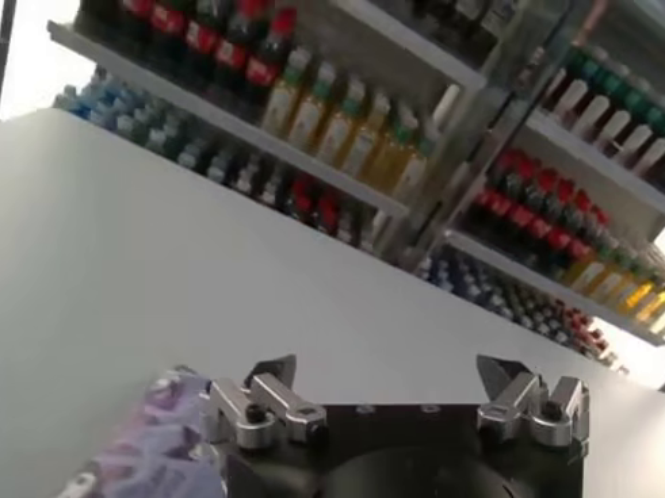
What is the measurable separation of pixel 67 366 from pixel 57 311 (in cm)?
4.8

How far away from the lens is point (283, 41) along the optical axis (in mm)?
1012

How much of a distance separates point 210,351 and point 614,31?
4.701 ft

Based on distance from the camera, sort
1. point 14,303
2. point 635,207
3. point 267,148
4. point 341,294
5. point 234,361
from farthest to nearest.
point 635,207, point 267,148, point 341,294, point 234,361, point 14,303

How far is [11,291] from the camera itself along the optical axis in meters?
0.316

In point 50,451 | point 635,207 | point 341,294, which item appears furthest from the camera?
point 635,207

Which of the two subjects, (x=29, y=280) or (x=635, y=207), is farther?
(x=635, y=207)

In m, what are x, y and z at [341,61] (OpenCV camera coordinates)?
(0.025, -0.470, 1.127)

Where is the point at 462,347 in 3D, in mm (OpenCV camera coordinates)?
(165, 124, 552)

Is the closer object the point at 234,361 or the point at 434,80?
the point at 234,361

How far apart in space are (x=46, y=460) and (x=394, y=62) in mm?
1289

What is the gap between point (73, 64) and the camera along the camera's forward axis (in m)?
1.612

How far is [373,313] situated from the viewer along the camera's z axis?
0.517 meters

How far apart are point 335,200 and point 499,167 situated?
455 mm

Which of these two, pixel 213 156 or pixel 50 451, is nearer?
pixel 50 451

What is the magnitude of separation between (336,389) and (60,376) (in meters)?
0.205

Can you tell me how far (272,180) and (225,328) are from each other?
89.7 centimetres

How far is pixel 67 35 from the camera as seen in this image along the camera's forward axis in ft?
3.210

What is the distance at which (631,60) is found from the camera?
1262 millimetres

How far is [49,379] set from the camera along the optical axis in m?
0.279

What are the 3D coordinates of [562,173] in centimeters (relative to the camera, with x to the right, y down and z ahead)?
(78.3, -25.5, 146.9)

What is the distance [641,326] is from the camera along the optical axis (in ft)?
4.348

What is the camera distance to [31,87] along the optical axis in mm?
1631
